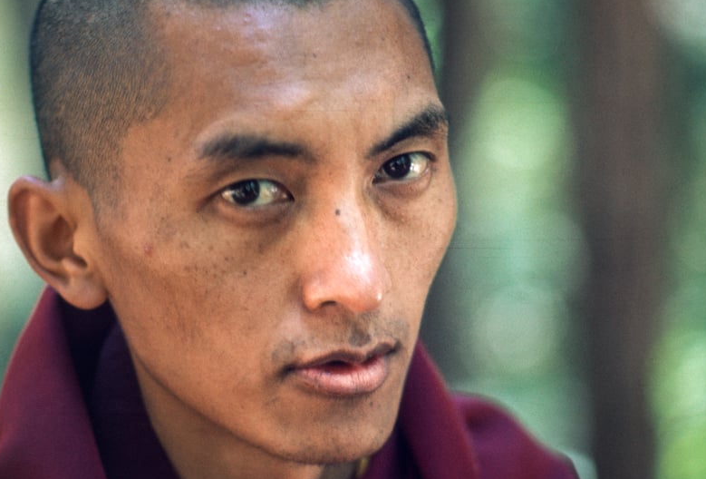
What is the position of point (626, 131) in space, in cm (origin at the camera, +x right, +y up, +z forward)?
(102, 41, 352)

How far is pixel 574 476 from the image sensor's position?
2.29 meters

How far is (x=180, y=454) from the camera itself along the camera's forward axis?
203 centimetres

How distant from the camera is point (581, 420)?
3.81 meters

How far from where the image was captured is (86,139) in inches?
71.5

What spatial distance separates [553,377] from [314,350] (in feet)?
8.24

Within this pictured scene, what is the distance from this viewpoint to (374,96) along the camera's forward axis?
5.49ft

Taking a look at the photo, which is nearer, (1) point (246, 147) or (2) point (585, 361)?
(1) point (246, 147)

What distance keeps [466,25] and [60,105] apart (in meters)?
2.19

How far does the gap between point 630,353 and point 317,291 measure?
234cm

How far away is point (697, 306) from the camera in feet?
12.2

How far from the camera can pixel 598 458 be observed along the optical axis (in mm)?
3719

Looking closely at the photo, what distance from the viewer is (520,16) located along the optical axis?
12.4 feet

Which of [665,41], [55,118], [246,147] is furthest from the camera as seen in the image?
[665,41]

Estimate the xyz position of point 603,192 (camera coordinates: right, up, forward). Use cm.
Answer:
(95, 18, 358)

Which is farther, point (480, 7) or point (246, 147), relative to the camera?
point (480, 7)

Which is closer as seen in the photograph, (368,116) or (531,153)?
(368,116)

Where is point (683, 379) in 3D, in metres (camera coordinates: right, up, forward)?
(1.31, -0.55, 3.74)

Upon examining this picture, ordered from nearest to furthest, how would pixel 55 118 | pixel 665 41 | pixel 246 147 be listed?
pixel 246 147
pixel 55 118
pixel 665 41

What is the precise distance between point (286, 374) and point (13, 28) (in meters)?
2.25

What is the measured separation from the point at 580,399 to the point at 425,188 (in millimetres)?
2239

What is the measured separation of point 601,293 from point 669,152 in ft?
1.94

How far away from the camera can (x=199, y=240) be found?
5.50 ft
